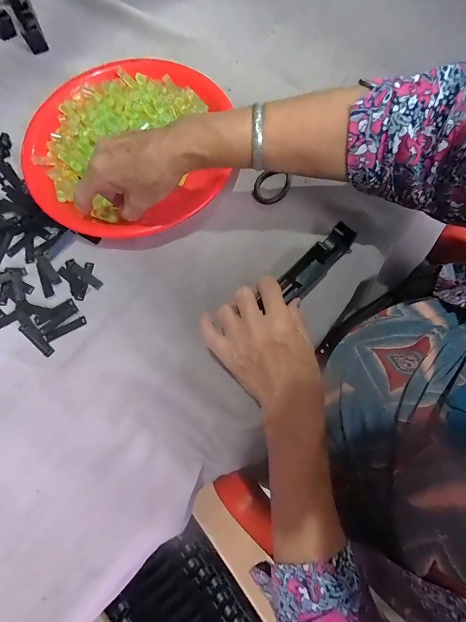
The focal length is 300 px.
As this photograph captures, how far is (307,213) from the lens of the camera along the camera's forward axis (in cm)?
36.6

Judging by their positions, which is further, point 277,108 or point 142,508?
point 142,508

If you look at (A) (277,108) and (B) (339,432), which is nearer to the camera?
(A) (277,108)

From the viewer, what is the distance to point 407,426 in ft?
0.846

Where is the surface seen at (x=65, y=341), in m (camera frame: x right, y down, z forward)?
(-0.180, 0.033, 0.323)

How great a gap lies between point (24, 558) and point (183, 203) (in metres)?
0.387

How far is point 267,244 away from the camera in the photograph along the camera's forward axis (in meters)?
0.353

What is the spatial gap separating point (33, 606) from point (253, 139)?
0.462 metres

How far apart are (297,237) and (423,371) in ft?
0.619

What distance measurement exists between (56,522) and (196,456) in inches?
5.42

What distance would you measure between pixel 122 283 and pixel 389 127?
29.1 cm

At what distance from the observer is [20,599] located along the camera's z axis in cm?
27.3

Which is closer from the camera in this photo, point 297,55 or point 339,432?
point 339,432

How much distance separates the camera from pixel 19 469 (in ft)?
0.933

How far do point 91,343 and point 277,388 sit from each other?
0.662 ft

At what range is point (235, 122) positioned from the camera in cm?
25.4

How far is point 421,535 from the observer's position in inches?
7.98

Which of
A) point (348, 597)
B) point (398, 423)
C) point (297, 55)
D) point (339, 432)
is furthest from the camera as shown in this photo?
point (297, 55)

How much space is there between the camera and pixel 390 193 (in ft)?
0.910

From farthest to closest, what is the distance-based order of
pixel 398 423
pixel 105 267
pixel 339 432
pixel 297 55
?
1. pixel 297 55
2. pixel 105 267
3. pixel 339 432
4. pixel 398 423

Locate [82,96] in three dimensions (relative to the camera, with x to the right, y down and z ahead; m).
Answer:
(-0.194, -0.275, 0.386)

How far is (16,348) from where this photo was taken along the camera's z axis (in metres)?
0.321

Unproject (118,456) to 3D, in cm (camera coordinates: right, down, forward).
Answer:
(-11.2, 14.2, 29.4)
